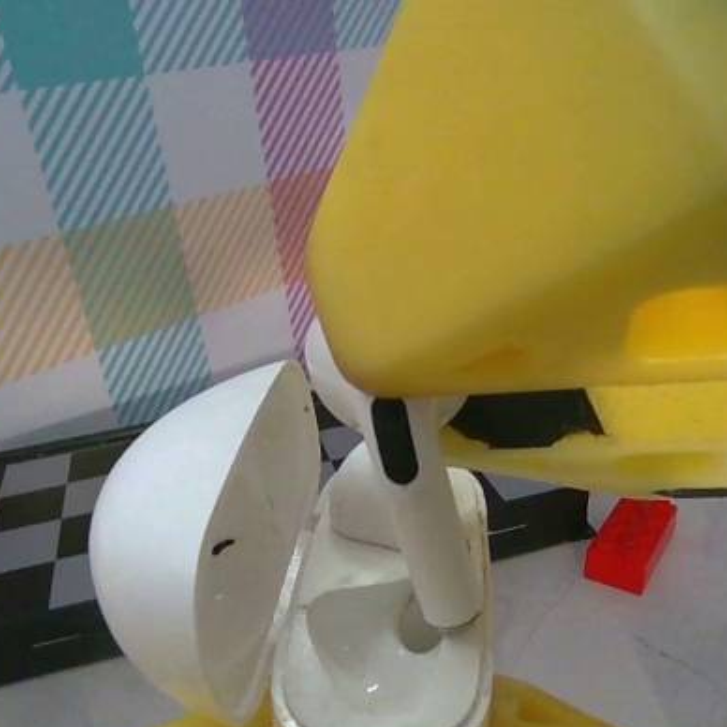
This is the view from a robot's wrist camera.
Is the rounded lid seen at column 203, row 506 at a smaller or larger distance from the camera than the small red block seen at column 624, row 553? Say closer or farther.
=> Closer.
in the frame, does the rounded lid seen at column 203, row 506 sit left or right of the small red block seen at column 624, row 553?
=> Left.
Is the rounded lid seen at column 203, row 506 narrow enough for gripper fingers that max out at 1 cm?
=> Nope.
